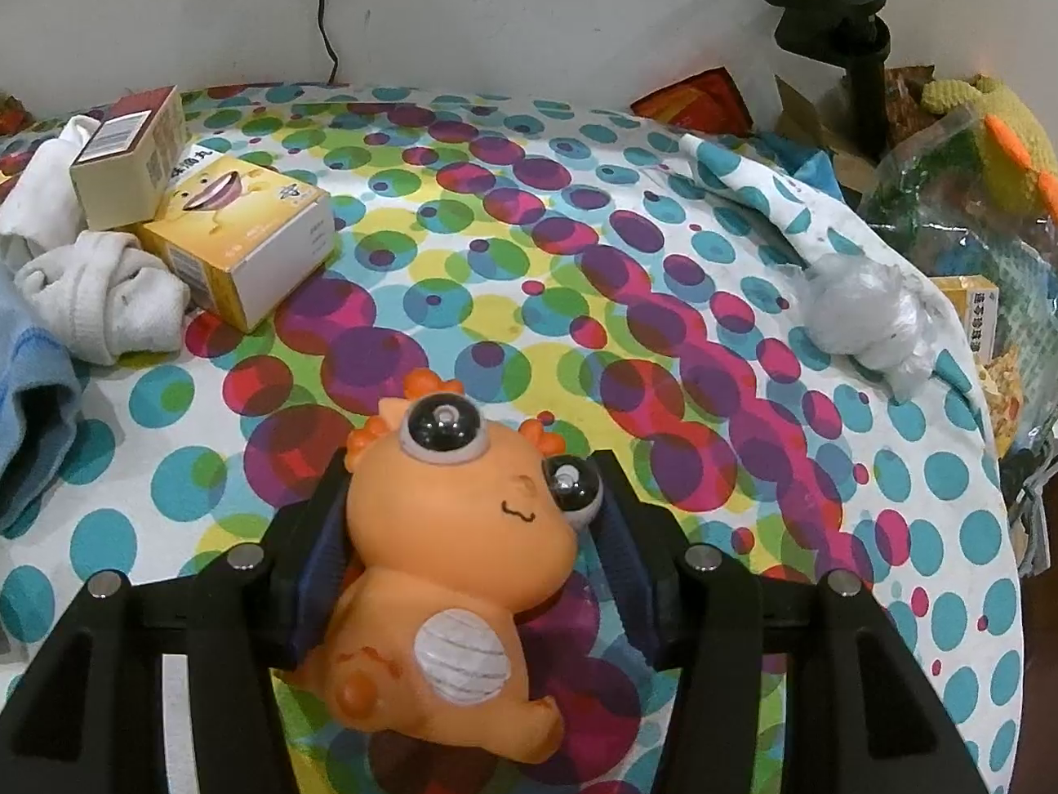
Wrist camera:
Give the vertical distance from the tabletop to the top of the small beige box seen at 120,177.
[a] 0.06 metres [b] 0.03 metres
a
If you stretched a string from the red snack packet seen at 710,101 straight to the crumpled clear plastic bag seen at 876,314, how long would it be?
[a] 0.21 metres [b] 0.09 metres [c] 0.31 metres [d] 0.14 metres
a
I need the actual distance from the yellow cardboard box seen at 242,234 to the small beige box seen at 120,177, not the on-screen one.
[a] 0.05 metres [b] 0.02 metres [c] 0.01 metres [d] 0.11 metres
a
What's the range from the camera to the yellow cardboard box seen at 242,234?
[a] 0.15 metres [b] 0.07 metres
a
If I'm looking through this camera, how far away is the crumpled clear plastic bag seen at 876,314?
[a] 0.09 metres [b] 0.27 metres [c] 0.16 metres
c
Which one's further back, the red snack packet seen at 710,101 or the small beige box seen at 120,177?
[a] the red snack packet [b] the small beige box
a
